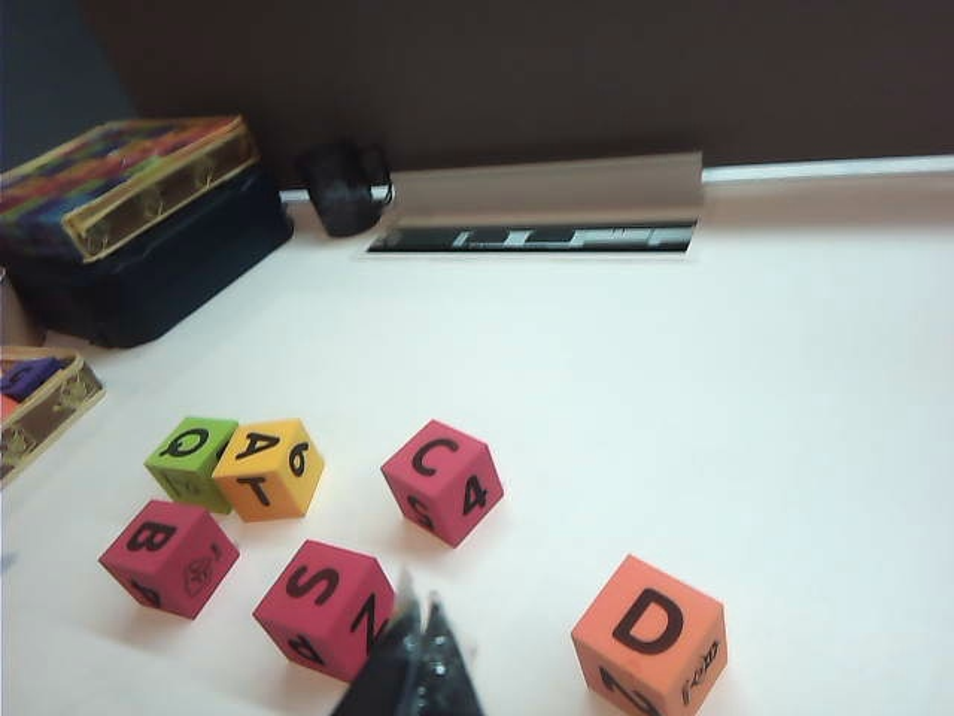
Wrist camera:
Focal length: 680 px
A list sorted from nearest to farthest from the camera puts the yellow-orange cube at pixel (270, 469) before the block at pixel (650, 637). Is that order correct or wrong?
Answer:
wrong
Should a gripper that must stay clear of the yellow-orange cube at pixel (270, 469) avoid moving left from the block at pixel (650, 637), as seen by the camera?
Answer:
yes
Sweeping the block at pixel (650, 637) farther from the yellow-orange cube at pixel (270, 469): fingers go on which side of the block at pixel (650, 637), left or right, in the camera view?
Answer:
left
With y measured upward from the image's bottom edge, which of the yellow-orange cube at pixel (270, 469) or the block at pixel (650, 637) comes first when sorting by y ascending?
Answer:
the block
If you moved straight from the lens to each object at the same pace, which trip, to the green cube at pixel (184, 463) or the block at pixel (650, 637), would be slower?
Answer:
the green cube
